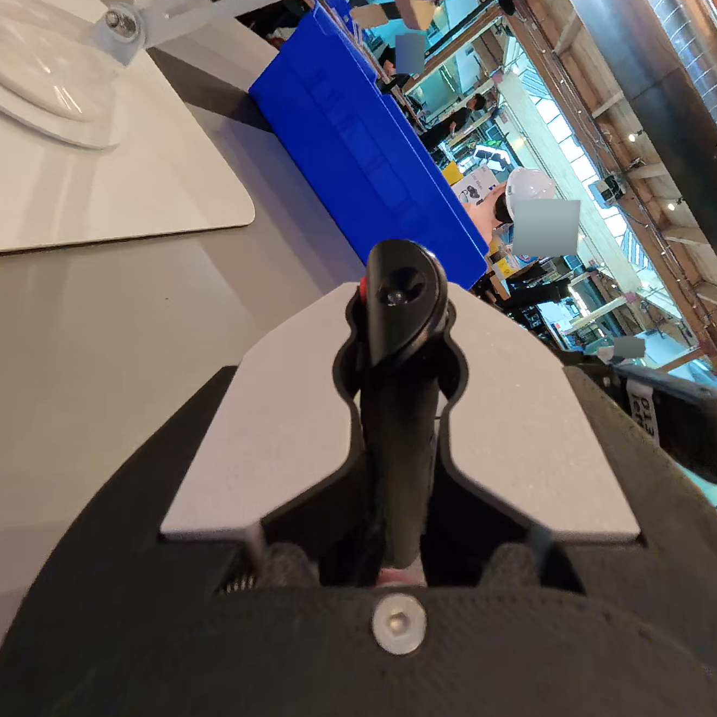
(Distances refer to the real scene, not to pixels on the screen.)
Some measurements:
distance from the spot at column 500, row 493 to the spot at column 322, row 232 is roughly 351 millimetres
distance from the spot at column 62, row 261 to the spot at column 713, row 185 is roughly 4876 millimetres
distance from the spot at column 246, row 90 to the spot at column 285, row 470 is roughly 452 millimetres
